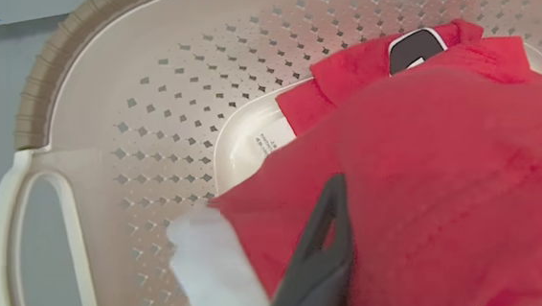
[request] From where this photo was taken, how far away is the cream plastic basket near (144,62)? No need to be exact. Write numbers in words.
[reply] Two hundred nineteen millimetres
[request] From where this photo was taken, how far away is pixel (328,78)? No need to be exact. Write numbers in words.
[reply] Two hundred fifty-one millimetres
[request] From where this photo was taken, how far away is pixel (225,82)? No need to be exact. Write numbers in words.
[reply] Two hundred sixty-eight millimetres
